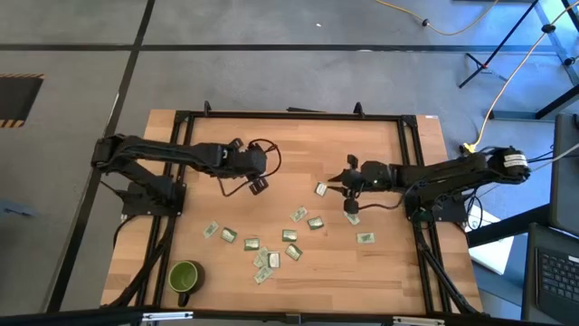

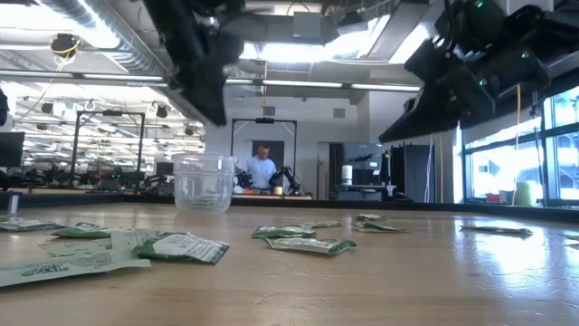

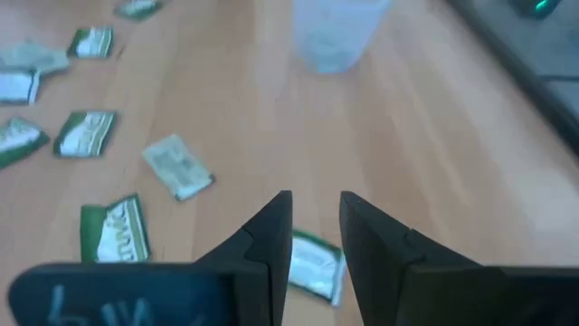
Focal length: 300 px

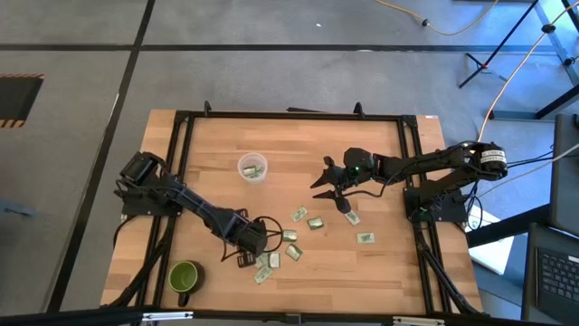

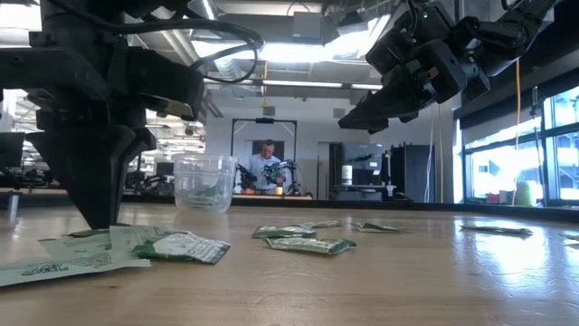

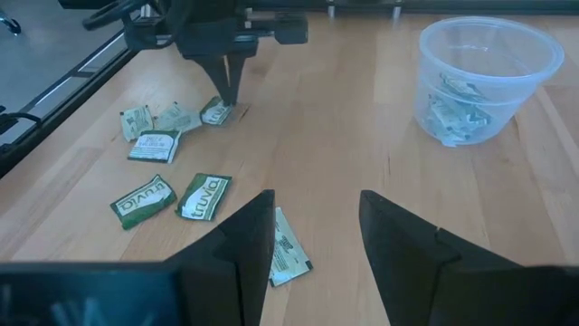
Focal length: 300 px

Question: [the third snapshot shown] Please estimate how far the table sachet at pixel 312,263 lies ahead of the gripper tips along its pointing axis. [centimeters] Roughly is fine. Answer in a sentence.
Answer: The remaining forward travel before the fingers are even with the table sachet at pixel 312,263 is 7 cm.

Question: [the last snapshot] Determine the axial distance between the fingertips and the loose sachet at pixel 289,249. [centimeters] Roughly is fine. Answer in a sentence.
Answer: Depth-wise, along the approach, the loose sachet at pixel 289,249 lies in front of the fingers by 9 cm.

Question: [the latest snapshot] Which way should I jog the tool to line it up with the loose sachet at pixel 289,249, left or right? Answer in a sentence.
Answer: With respect to the fingers, the loose sachet at pixel 289,249 is located on the left.

